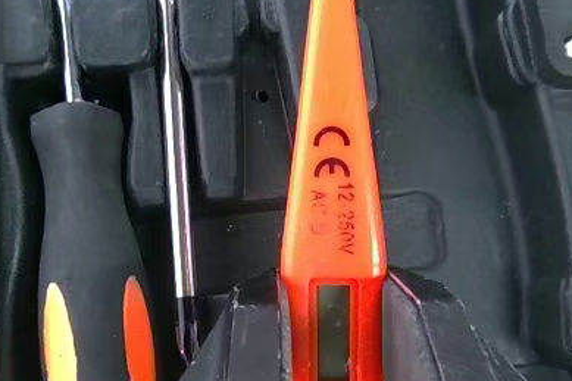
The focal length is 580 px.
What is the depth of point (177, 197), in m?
0.126
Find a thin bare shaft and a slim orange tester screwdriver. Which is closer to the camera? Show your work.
Thin bare shaft: pixel (171, 152), depth ≈ 12.7 cm
Slim orange tester screwdriver: pixel (328, 196), depth ≈ 9.1 cm
Comparison: 9.1 < 12.7
Closer to the camera: slim orange tester screwdriver
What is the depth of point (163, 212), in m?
0.129
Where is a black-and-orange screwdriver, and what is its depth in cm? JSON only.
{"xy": [96, 328], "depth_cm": 11.7}
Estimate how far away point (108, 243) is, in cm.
12.1
